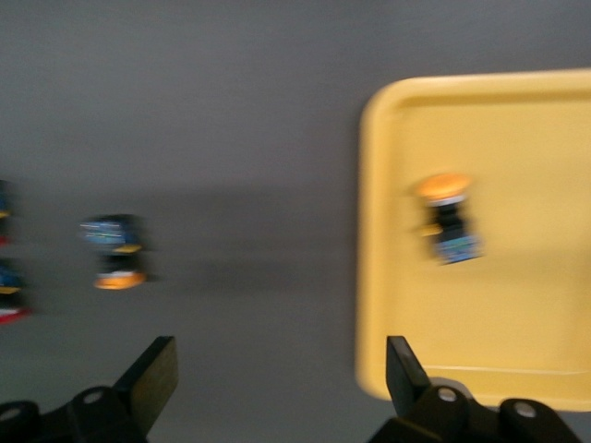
Compare the depth of the spot at (x=317, y=368) and the spot at (x=279, y=25); which is closer to the camera? Answer: spot at (x=279, y=25)
Depth check: which is nearer the camera, the spot at (x=49, y=235) or the spot at (x=291, y=188)? Answer: spot at (x=291, y=188)
How far away does the spot at (x=491, y=27) sit from the point where this was shot? [cm] Digits only. Answer: 29.2
Work out how far the spot at (x=55, y=20) is from the camera's viewpoint. [cm] Digits only. Answer: 33.5
How far into the scene is the spot at (x=338, y=305), counting from the camera? [cm] Digits only. Answer: 39.8
